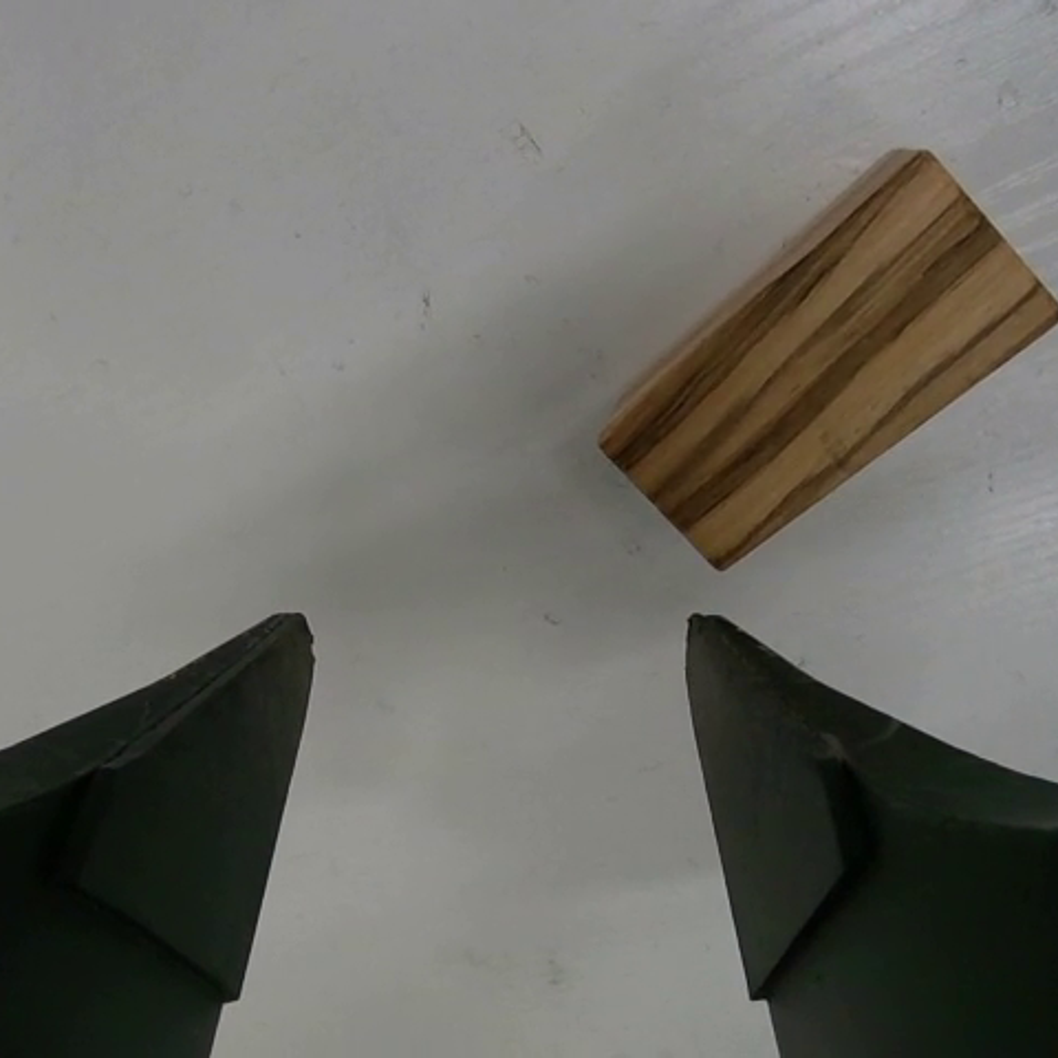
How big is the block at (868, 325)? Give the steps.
True size ≈ 5.8 cm
Opposite edges: (656, 503), (991, 223)
Size in the image = √((991 − 656)² + (503 − 223)²) = 437 px
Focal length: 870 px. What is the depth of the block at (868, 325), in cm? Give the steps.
Depth = focal length × true size ÷ size in the image = 870 × 5.8 ÷ 437 = 11.5 cm
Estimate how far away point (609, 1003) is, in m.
0.223
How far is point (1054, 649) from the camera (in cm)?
15.8
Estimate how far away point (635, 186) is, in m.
0.143
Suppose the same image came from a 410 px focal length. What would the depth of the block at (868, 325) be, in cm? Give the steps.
Depth = focal length × true size ÷ size in the image = 410 × 5.8 ÷ 437 = 5.4 cm
